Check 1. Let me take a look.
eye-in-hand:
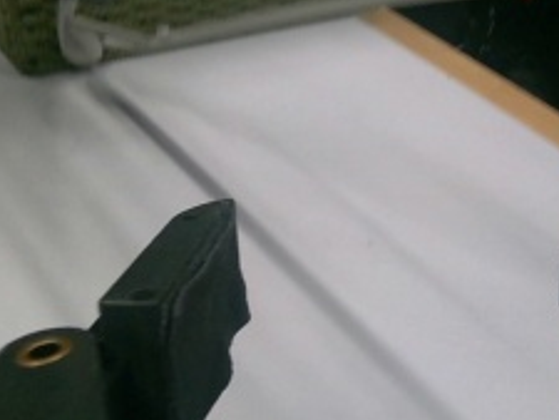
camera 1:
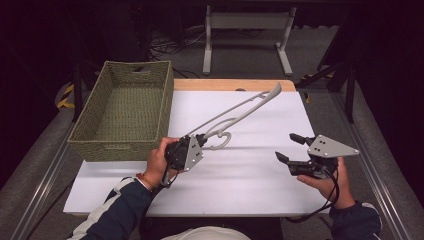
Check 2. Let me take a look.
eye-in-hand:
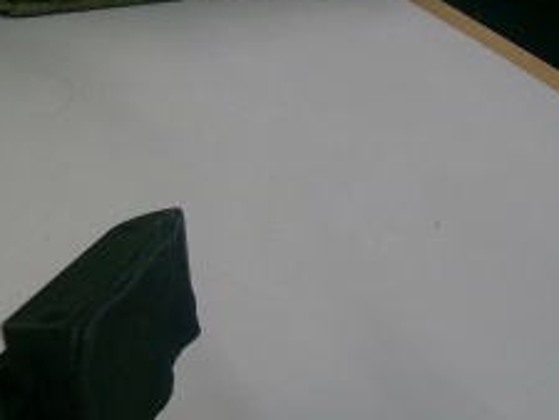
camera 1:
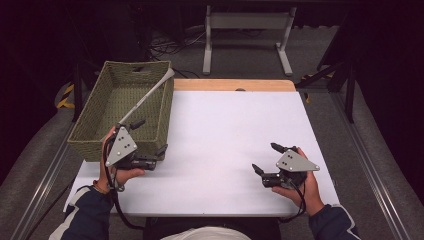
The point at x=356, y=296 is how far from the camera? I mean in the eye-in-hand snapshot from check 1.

Around 0.292 meters.

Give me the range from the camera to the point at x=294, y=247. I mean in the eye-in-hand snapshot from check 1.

Looks like 0.313 meters.

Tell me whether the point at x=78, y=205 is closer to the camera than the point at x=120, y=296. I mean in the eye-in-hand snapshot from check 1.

No.

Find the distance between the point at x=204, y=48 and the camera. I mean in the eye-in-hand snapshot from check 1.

0.465 meters or so.

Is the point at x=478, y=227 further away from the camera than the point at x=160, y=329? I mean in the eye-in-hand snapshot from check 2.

Yes.

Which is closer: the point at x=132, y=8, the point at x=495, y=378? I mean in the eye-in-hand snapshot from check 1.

It's the point at x=495, y=378.

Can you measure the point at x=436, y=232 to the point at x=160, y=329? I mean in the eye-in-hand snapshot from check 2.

Close to 0.200 meters.

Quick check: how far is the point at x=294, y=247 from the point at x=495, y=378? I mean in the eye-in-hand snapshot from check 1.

About 0.129 meters, straight-line.

